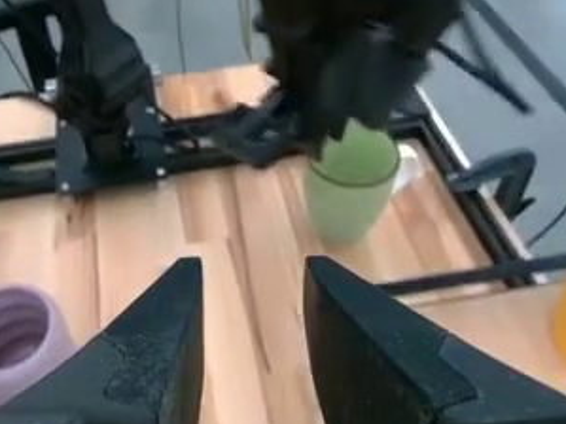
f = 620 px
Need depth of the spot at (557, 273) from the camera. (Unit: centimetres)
about 44.4 cm
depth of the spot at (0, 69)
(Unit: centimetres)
about 196.7 cm
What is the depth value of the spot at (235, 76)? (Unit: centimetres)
about 82.8 cm
